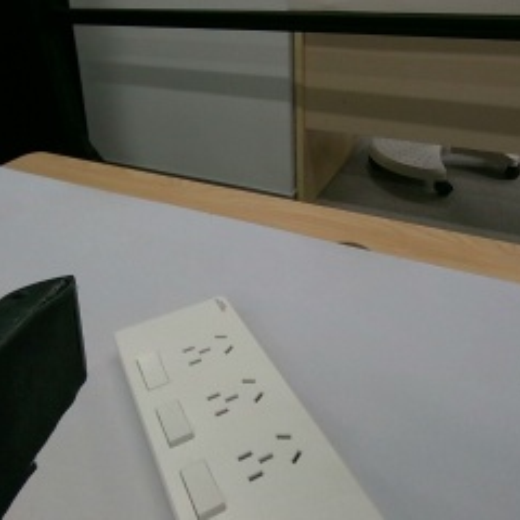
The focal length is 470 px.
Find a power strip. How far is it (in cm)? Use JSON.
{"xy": [250, 462], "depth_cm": 24.1}
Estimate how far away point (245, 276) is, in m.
0.41
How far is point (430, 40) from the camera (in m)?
1.26
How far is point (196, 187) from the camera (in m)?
0.61
